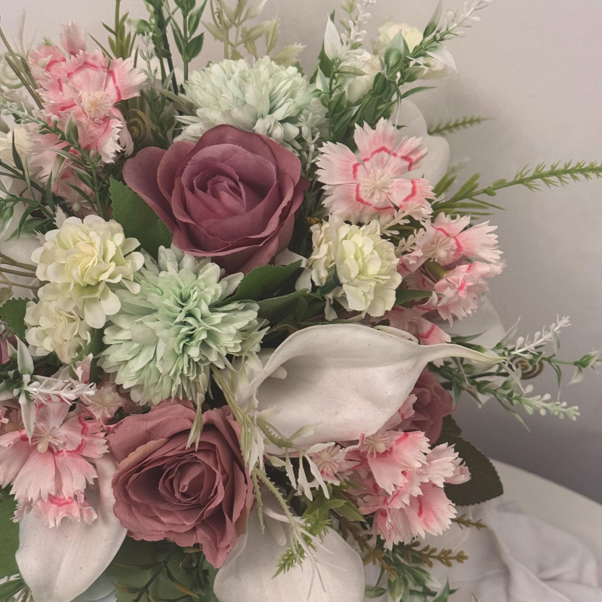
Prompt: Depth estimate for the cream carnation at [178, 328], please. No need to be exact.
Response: 358 millimetres

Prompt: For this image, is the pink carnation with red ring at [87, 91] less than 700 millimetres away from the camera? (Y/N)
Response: Y

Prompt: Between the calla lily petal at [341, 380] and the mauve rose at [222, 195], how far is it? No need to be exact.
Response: 99 millimetres

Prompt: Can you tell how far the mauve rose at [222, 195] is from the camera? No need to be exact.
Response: 368 millimetres

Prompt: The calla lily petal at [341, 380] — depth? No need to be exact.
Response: 383 millimetres

